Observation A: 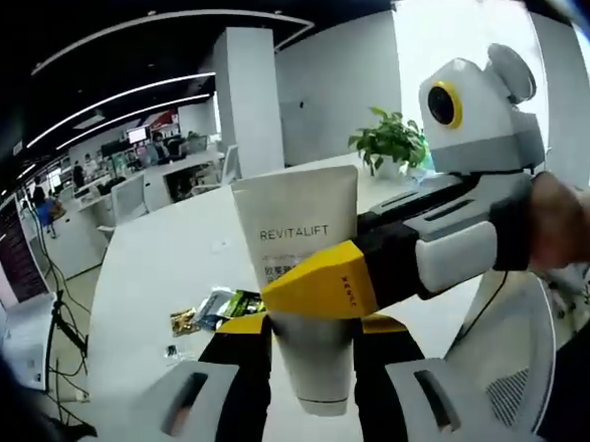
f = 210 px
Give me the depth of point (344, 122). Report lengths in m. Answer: 2.78
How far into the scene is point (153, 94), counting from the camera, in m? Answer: 3.83
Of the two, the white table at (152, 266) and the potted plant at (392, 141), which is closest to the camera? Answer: white table
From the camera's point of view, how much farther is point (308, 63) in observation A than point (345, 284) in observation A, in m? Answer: 2.76
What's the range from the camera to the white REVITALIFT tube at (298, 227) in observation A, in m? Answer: 0.09
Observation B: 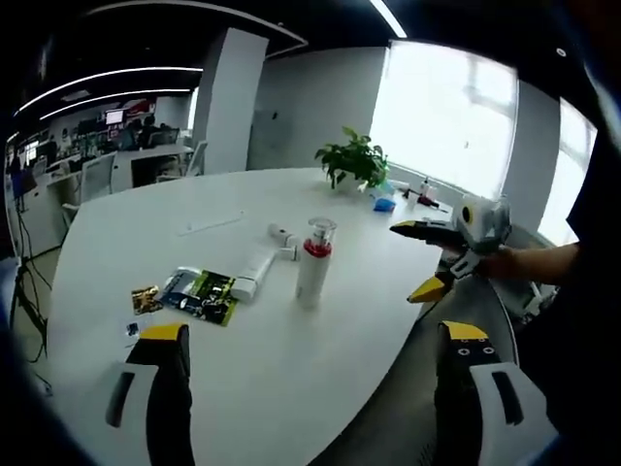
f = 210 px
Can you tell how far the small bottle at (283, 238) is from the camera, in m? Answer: 0.53
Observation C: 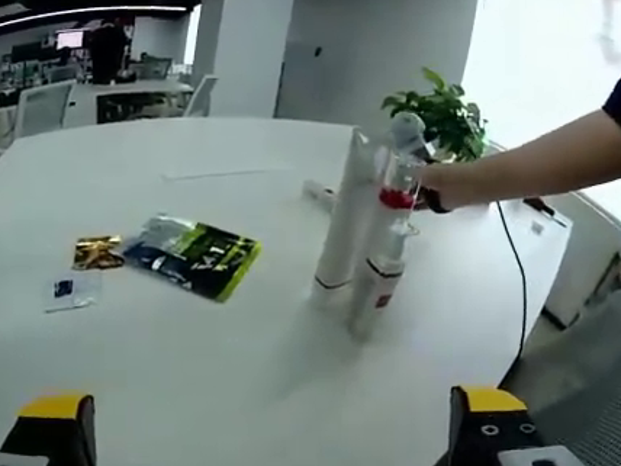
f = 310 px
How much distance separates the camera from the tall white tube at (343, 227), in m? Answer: 0.27
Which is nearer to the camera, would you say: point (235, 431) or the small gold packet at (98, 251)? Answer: point (235, 431)
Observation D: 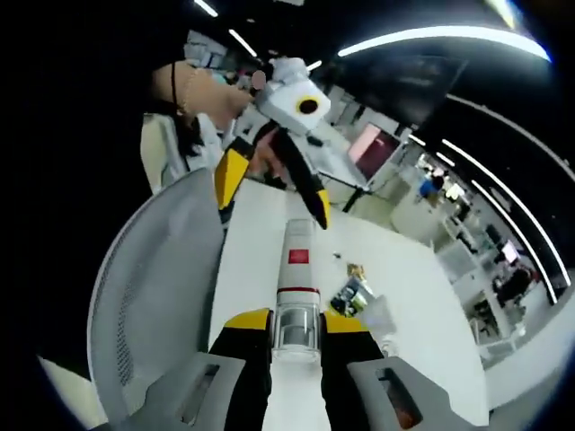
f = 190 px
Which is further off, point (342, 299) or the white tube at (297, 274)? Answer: point (342, 299)
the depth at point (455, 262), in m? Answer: 1.35
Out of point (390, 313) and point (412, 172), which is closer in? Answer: point (390, 313)
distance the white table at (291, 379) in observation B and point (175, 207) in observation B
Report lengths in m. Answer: 0.69
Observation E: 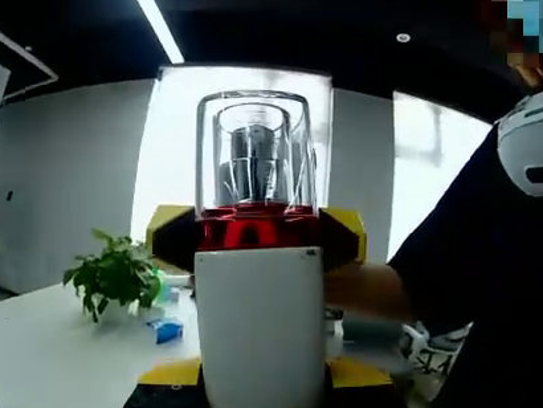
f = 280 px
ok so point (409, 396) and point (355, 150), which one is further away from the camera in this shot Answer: point (355, 150)
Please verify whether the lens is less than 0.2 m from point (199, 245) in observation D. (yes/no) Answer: No.
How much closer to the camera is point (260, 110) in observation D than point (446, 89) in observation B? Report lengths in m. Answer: 1.41
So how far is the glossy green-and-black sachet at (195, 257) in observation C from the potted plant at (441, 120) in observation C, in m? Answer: 0.92
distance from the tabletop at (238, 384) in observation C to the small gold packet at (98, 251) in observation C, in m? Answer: 0.24
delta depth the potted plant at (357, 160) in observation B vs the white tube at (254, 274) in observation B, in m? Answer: 0.61
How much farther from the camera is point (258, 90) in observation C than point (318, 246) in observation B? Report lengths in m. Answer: 2.62
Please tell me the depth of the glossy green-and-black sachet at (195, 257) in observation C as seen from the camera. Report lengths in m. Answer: 0.34
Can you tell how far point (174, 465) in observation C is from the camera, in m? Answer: 0.15
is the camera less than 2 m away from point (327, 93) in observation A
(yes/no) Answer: No.
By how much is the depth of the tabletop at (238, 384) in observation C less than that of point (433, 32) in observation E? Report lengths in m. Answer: 1.63
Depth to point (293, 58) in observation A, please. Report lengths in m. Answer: 3.03
